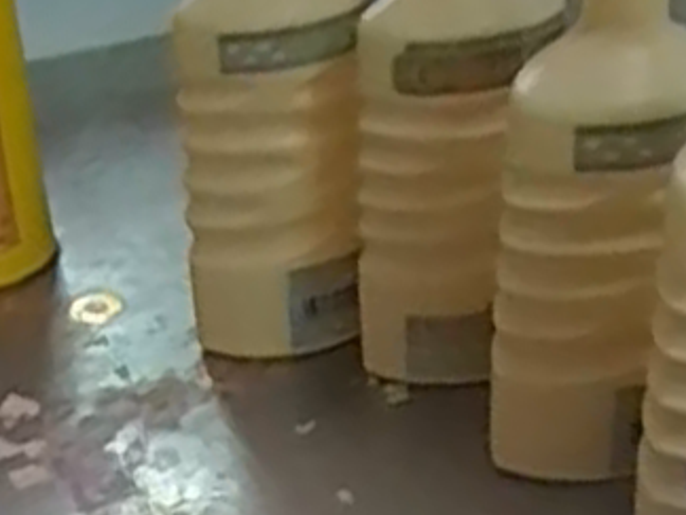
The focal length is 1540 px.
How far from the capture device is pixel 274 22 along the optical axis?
0.670m

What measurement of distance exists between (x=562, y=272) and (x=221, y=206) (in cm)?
17.7

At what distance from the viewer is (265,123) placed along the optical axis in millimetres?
678

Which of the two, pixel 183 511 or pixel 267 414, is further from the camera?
pixel 267 414

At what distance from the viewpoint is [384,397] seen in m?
0.705

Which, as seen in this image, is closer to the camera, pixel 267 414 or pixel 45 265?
pixel 267 414

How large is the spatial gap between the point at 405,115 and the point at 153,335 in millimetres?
184

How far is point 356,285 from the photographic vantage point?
2.355 feet

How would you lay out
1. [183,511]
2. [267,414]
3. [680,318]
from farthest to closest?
[267,414] > [183,511] > [680,318]

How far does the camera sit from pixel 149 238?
0.839 metres

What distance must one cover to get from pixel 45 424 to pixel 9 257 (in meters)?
0.141

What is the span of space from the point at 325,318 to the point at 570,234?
0.178 metres

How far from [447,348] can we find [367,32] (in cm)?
14.9

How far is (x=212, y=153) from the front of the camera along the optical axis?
68.3 cm

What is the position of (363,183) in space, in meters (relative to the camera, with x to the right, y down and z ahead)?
(0.009, -0.033, 0.691)

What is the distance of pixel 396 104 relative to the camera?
661 millimetres

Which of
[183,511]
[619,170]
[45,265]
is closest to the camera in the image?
[619,170]

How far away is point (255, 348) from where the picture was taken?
738 millimetres

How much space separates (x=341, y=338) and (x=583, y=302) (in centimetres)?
17.2

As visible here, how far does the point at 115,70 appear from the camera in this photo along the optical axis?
0.942 meters

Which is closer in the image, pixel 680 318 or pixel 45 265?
pixel 680 318

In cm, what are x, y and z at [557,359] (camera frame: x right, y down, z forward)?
(8.6, 4.1, 61.5)

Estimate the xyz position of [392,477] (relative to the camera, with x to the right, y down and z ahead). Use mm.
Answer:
(21, 94, 653)
